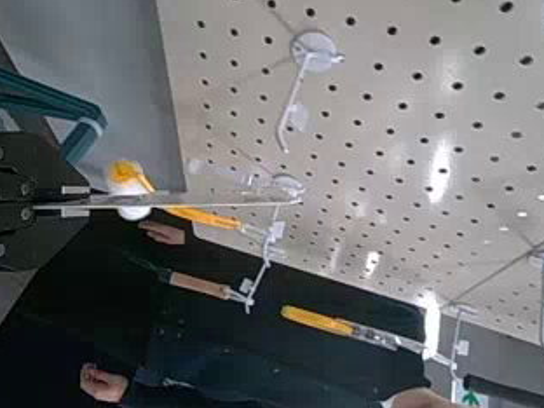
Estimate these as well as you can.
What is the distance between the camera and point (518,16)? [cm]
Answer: 23.9cm.
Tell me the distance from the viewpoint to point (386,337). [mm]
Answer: 516mm.
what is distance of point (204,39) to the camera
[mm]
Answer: 314mm.
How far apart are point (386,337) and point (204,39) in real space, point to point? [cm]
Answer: 43.0cm.
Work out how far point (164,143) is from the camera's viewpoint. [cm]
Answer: 51.1cm.
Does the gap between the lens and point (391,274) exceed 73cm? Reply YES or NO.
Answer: NO.
